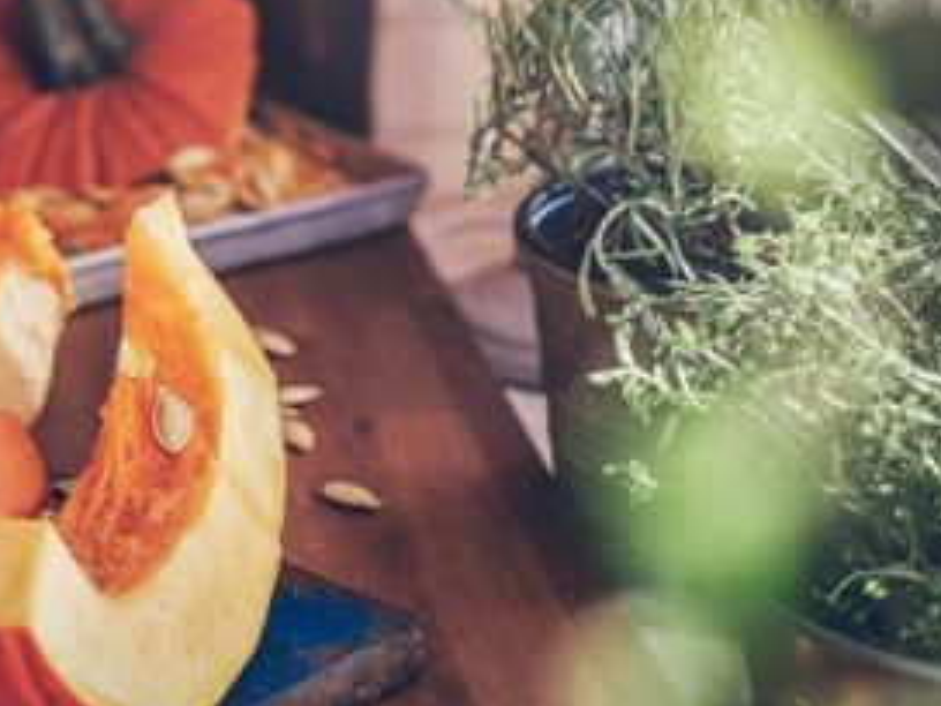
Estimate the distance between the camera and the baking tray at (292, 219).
2.02 m
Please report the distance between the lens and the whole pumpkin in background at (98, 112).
2.12 m
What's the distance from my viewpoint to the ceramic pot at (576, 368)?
1.65 m
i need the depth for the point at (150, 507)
1.56 m
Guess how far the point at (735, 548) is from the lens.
1.49 m
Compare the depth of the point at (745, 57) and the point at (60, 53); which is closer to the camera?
The point at (745, 57)
